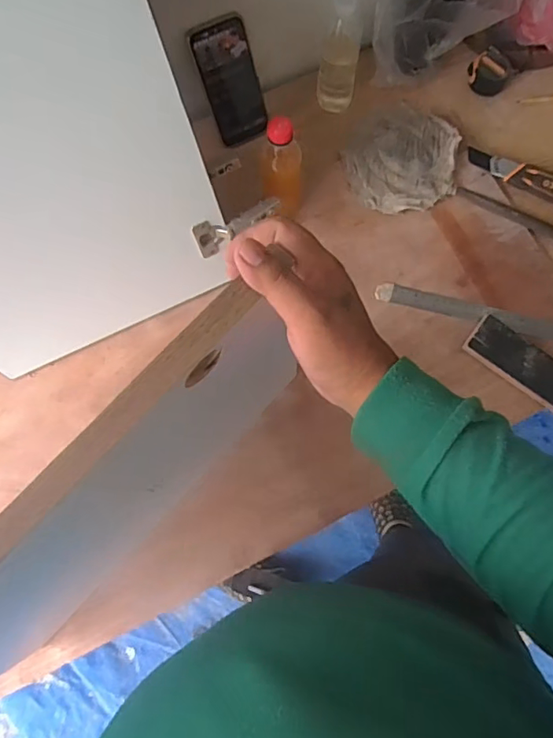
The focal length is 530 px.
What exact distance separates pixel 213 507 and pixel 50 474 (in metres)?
0.388

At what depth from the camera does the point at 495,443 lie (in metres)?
0.307

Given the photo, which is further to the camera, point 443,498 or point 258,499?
point 258,499

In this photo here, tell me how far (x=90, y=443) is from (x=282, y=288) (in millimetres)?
145

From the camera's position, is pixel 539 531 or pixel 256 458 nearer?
pixel 539 531

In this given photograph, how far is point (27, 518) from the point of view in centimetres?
30.8

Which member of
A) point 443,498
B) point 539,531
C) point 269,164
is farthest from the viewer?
point 269,164

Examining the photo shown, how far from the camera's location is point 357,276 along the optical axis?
0.744 meters

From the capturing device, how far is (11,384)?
2.357 feet

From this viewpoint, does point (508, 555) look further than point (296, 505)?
No

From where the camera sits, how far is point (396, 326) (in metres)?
0.730

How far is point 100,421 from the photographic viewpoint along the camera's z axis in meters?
0.317

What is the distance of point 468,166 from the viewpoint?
0.766 meters

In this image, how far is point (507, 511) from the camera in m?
0.293

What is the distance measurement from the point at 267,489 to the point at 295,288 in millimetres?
430

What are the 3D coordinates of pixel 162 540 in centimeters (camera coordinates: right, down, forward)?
(-14.1, 21.2, 66.8)

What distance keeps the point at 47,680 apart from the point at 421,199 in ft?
4.312

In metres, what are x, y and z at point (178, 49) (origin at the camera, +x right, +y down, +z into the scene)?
(-0.139, -0.451, 0.732)

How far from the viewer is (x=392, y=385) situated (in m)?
0.317

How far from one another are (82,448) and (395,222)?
581mm

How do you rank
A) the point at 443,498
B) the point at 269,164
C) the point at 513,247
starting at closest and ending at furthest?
the point at 443,498 → the point at 269,164 → the point at 513,247

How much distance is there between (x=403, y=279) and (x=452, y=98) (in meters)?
0.310

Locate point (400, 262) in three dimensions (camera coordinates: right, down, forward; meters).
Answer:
(0.177, -0.153, 0.742)
